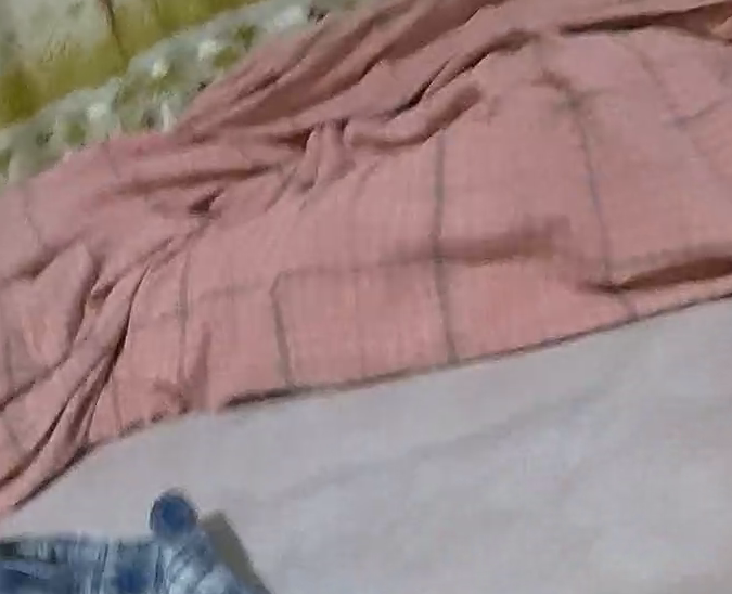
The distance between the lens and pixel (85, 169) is 0.700 m.
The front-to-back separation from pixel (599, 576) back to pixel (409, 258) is 0.195 m.
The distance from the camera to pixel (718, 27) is 0.540 m.
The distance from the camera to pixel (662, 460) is 0.293 m.
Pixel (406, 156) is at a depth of 0.482 m.
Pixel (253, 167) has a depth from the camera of 0.688 m.
